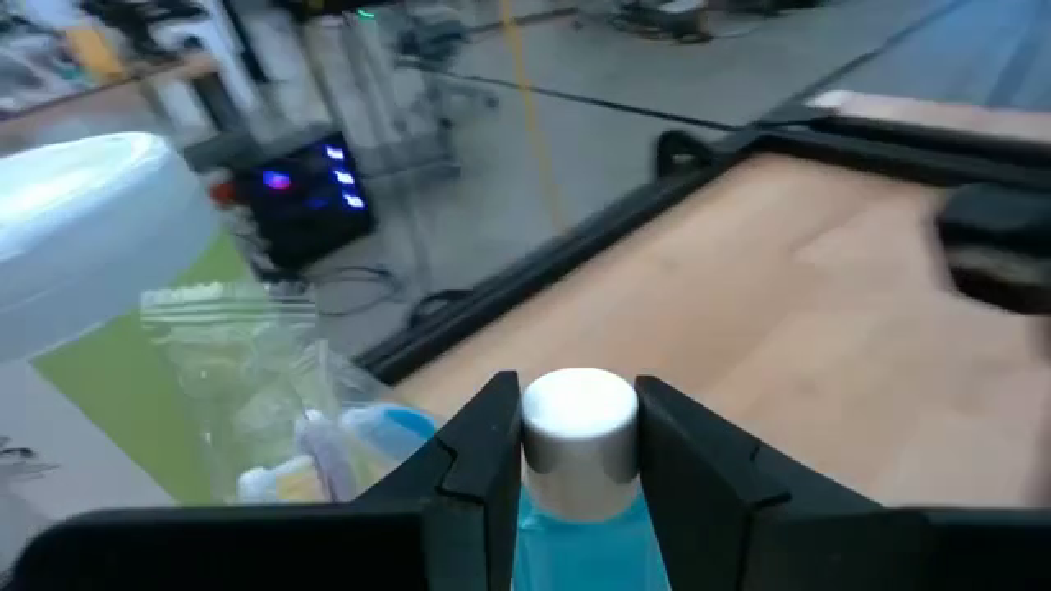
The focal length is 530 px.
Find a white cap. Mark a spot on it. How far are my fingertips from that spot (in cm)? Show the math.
Where the fingertips would meet: pixel (578, 393), depth ≈ 11.0 cm
White cap: pixel (582, 401), depth ≈ 9.7 cm
Forward = object depth - fingertip depth = 9.7 - 11.0 = -1.3 cm
Right of the fingertips ≈ 0.0 cm
Down from the fingertips ≈ -0.1 cm
Straight-line distance = sqrt(forward^2 + right^2 + down^2) = sqrt((-1.3)^2 + 0.0^2 + (-0.1)^2) = 1.3 cm
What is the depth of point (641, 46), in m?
4.23
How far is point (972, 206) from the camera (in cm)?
18.5
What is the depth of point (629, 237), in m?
0.47
